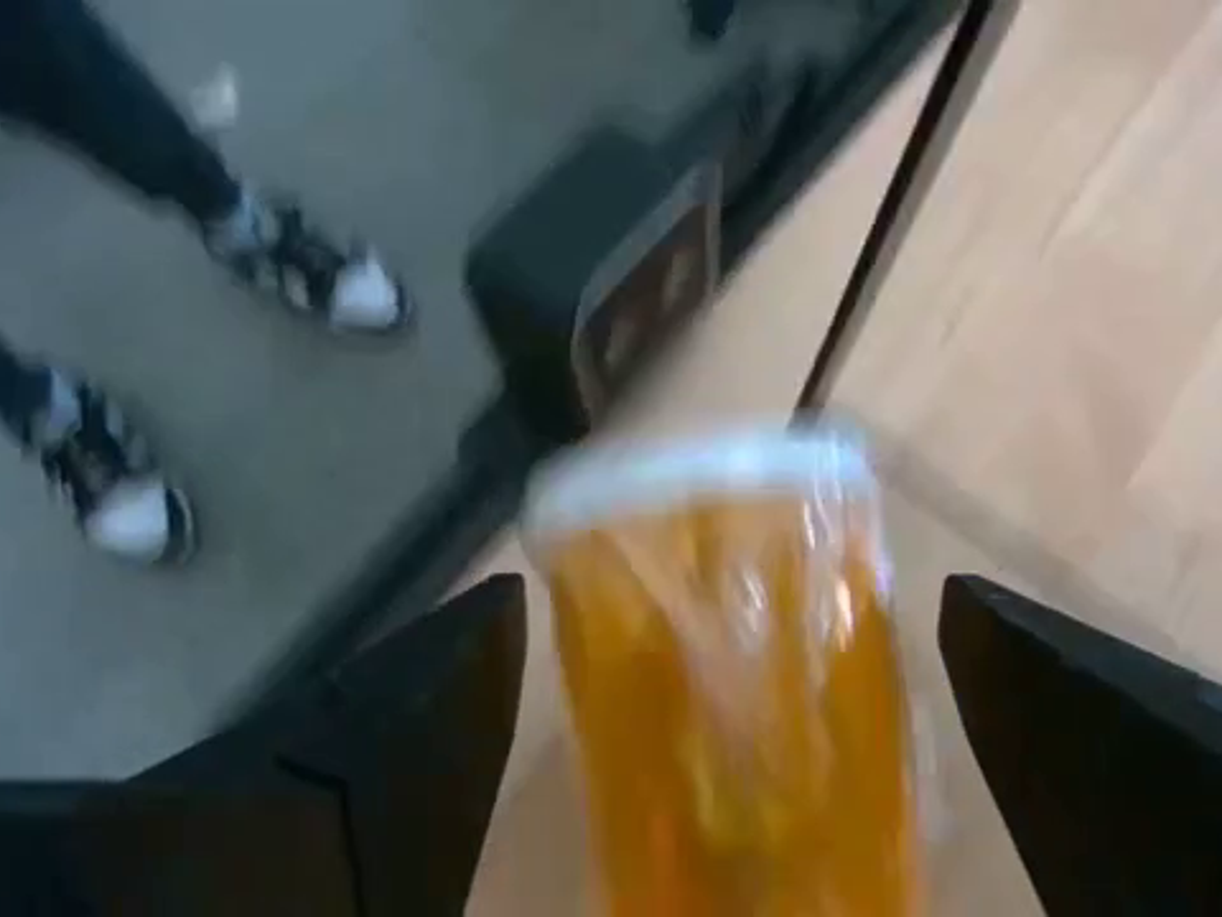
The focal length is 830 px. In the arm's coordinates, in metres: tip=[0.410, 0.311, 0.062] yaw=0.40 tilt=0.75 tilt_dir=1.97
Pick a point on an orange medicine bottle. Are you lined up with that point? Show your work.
Orange medicine bottle: pixel (734, 689)
Where the gripper would land if it went straight down: (745, 605)
Offset right in the picture ≈ -0.003 m
Offset up in the picture ≈ -0.013 m
Picture right, in the arm's axes = (cos(yaw), sin(yaw)) = (cos(0.40), sin(0.40)) = (0.921, 0.389)
Picture up, in the arm's axes = (-sin(yaw), cos(yaw)) = (-0.389, 0.921)
Move = offset right × picture right + offset up × picture up = -0.003 × (0.921, 0.389) + (-0.013) × (-0.389, 0.921) = (0.002, -0.013) m
Target = tip + move = (0.410, 0.311) + (0.002, -0.013) = (0.412, 0.298) m
Length of the move = √(0.002² + (-0.013)²) = 0.013 m
Lined up (within 0.02 m)? 0.013 < 0.02, so yes
